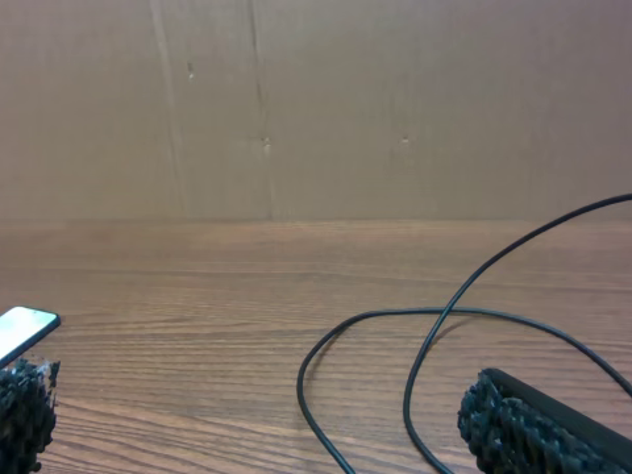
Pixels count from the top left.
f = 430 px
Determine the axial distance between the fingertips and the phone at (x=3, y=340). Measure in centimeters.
Approx. 27.6 cm.
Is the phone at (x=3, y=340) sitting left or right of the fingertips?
Pretty sure it's left.
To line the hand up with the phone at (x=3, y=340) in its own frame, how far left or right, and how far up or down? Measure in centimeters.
It's 27.2 cm left and 20.7 cm down.
